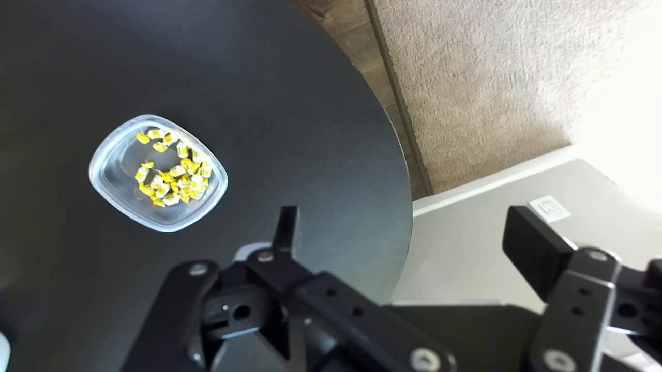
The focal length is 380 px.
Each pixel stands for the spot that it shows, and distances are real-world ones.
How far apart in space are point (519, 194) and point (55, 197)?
1.427 meters

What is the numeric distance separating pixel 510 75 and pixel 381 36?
19.87 inches

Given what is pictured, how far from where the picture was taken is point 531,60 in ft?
4.475

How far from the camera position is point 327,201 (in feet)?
2.252

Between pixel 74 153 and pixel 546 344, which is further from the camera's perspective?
pixel 74 153

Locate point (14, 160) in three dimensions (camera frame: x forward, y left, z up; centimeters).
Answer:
(60.4, 50.7, 4.2)

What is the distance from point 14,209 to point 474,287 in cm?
114.2

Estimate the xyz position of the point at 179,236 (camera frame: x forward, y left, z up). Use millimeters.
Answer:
(702, 284, -91)

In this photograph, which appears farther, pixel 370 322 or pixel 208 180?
pixel 208 180

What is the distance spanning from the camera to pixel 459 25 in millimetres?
1284

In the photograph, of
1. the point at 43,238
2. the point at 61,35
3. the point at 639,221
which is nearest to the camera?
the point at 61,35

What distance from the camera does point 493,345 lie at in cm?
8.3

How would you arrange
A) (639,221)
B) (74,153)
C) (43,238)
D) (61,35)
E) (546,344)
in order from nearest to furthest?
(546,344), (61,35), (74,153), (43,238), (639,221)

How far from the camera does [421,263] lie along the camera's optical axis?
53.16 inches

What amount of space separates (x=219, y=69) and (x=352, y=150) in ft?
0.798

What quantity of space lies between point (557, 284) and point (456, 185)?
1597mm

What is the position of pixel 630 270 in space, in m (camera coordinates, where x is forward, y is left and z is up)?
(0.118, -0.092, -0.026)

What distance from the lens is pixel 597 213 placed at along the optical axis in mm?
1230

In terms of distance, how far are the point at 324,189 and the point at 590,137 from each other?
137.5 cm

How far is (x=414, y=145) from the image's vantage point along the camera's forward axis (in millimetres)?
1513

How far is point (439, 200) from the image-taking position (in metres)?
1.589

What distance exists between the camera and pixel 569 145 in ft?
5.075

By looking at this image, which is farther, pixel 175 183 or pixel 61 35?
pixel 175 183
